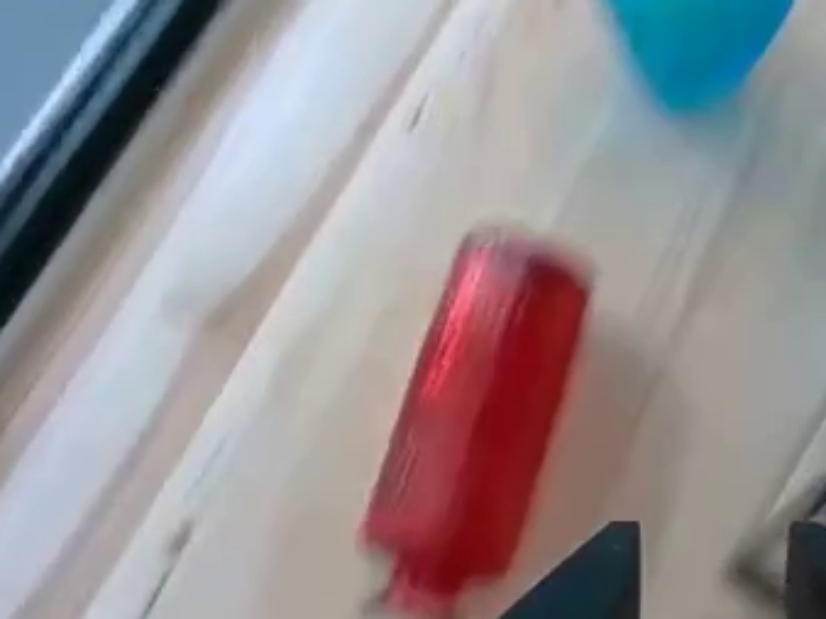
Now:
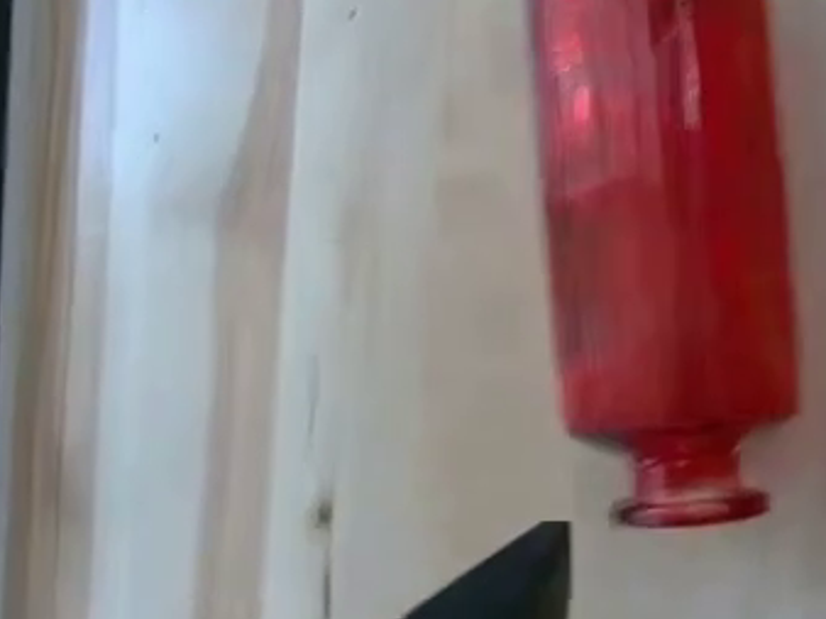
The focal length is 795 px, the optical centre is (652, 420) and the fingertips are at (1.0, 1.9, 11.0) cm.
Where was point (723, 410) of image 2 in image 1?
[460, 553]
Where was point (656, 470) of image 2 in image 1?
[404, 576]
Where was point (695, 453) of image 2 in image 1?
[423, 574]
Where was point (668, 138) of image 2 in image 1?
[490, 386]
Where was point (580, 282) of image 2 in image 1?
[410, 449]
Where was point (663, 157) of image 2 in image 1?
[484, 396]
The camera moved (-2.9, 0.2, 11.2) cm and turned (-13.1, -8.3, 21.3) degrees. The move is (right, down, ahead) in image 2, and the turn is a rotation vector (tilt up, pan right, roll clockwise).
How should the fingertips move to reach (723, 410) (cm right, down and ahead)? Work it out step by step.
In image 1: (460, 553)
Lens distortion: small
Corrected for the turn = (460, 553) rotated by (13.1, 8.3, -21.3) degrees = (605, 410)
Parallax in x = 605 - 723 = -118 px
Pixels from centre = 605 - 652 = -47 px
Depth = (focal length · move right - pixels from centre · move ahead) / parallax = (795 · (-2.9) - (-47) · 11.2) / (-118) = (-2305.5 - (-526.4)) / (-118) = -1779.1 / (-118) = 15.1 cm
Right of the camera = (x - centre x) · depth / focal length = (723 - 652) · 15.1 / 795 = 1.3 cm
Down from the camera = (y - centre y) · depth / focal length = (410 - 420) · 15.1 / 795 = -0.2 cm
From the fingertips = (right, down, depth) - fingertips = (1.3, -0.2, 15.1) - (1.0, 1.9, 11.0) = (0.3, -2.1, 4.1) cm
Would the fingertips close on that exact spot? no
